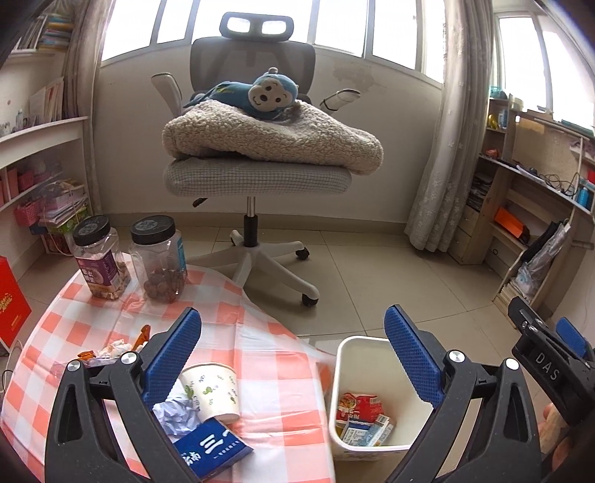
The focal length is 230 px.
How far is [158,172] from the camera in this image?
3.536 feet

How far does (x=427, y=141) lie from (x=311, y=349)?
1413mm

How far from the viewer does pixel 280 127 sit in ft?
1.526

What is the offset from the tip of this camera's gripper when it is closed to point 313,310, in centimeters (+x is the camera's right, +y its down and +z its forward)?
(7.4, 19.9, 68.3)

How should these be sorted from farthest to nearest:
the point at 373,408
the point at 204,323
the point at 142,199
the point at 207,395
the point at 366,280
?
the point at 142,199 > the point at 366,280 > the point at 373,408 > the point at 204,323 > the point at 207,395

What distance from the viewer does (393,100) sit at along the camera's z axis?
103.3cm

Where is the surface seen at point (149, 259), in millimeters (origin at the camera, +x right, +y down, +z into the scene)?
(-267, 24, 366)

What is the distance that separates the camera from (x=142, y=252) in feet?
1.169

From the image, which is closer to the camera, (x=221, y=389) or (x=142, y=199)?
(x=221, y=389)

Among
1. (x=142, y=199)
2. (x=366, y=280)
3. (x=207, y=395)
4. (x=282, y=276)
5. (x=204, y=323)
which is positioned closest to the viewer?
(x=207, y=395)

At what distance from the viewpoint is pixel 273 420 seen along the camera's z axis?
25.2cm

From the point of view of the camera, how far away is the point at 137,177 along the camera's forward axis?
41.60 inches

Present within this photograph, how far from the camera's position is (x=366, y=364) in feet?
1.358

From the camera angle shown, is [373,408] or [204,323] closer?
[204,323]

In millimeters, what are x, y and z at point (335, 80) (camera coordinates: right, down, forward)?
(225, -878, 965)

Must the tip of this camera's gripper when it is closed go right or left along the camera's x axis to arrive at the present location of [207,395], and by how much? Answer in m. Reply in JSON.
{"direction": "left", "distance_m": 0.106}

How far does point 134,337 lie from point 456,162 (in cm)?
148.0

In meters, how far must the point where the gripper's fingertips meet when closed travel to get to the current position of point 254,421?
0.244

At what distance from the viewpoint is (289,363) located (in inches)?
13.51

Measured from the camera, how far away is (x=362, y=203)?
1347 millimetres

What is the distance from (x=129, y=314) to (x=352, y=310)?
73.4cm

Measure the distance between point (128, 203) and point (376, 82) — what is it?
161.3cm

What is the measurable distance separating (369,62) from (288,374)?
1.423m

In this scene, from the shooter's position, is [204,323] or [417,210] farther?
[417,210]

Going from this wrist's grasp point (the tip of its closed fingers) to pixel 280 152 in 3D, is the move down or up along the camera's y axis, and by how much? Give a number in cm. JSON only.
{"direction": "up", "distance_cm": 23.5}

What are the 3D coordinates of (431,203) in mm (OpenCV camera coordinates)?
(769, -236, 1088)

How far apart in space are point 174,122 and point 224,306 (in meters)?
0.413
